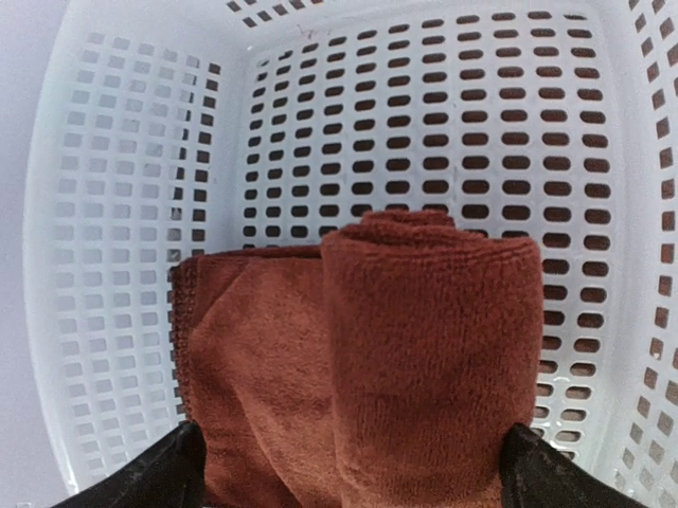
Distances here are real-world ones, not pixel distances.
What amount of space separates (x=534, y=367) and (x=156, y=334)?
0.183m

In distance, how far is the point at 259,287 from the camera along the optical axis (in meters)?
0.162

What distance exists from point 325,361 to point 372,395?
0.188 feet

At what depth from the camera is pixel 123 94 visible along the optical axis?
141 mm

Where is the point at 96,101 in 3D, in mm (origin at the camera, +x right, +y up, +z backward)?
(-122, 80, -132)

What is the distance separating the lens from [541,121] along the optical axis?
4.53 inches

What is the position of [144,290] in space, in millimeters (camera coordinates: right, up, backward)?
(-109, -14, -170)

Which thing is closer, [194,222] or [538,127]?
[538,127]

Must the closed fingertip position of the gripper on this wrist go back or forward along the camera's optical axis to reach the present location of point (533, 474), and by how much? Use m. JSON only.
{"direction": "back", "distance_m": 0.023}

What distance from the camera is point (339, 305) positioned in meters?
0.101

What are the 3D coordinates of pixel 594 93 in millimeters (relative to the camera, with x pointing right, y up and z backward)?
(95, 66, -104)

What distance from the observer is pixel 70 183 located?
5.18 inches

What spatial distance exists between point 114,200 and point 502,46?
0.632ft

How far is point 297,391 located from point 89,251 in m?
0.124

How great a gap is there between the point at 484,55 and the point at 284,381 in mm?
170

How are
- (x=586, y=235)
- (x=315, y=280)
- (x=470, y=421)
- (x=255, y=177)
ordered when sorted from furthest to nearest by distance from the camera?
(x=255, y=177) > (x=315, y=280) > (x=586, y=235) > (x=470, y=421)

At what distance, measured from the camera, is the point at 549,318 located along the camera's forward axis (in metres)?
0.119

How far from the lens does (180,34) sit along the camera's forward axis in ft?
0.503

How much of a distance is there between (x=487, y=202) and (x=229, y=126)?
14.5 cm

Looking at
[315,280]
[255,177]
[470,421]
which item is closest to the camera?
[470,421]

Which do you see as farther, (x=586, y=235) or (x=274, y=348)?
(x=274, y=348)

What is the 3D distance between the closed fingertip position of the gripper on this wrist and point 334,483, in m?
0.077

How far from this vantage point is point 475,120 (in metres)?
0.127

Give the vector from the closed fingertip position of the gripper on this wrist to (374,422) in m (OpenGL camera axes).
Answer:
(0.007, 0.008, -0.003)

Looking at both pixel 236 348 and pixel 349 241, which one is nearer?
pixel 349 241

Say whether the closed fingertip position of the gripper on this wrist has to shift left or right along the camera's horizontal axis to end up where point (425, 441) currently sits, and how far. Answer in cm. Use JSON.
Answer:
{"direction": "right", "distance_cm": 2.1}

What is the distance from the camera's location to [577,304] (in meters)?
0.113
